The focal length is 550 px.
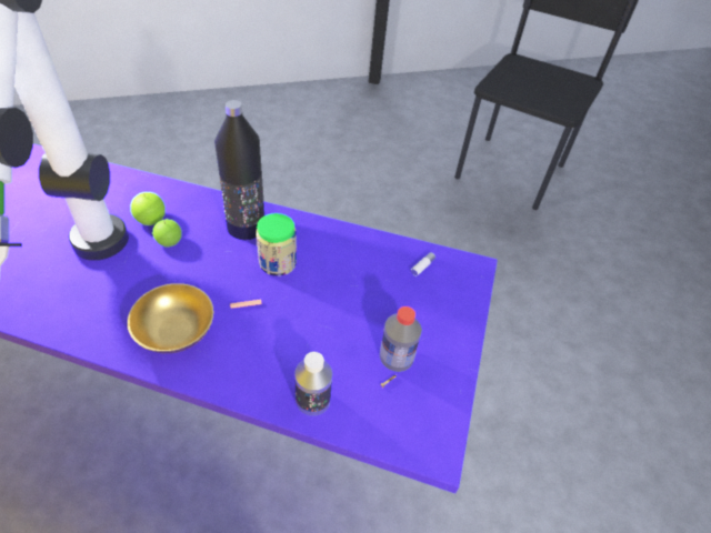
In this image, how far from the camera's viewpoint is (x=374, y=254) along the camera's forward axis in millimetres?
1194

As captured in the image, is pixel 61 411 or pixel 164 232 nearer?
pixel 164 232

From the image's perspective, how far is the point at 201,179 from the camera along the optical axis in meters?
2.522

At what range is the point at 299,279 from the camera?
3.711 feet

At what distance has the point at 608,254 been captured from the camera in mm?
2367

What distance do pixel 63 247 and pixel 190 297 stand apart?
13.47 inches

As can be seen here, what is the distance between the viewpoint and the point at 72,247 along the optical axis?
111.0cm

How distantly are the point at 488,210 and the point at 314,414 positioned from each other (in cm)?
178.8

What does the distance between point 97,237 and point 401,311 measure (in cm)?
65.6

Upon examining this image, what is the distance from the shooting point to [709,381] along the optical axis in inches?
77.87

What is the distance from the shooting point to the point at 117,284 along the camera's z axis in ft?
3.558

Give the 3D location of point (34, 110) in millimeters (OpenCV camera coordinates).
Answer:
(-535, -261, 875)

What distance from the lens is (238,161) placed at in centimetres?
103.9

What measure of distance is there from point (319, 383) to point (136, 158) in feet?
6.995

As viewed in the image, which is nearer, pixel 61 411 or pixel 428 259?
pixel 428 259

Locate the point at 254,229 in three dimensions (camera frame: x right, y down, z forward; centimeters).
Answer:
(-22.1, -8.1, 118.3)

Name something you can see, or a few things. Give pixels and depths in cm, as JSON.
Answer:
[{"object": "bowl", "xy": [170, 318], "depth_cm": 103.5}, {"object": "jar", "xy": [277, 244], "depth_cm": 106.1}, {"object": "bottle", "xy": [400, 340], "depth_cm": 93.2}]

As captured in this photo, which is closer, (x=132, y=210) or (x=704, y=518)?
(x=132, y=210)
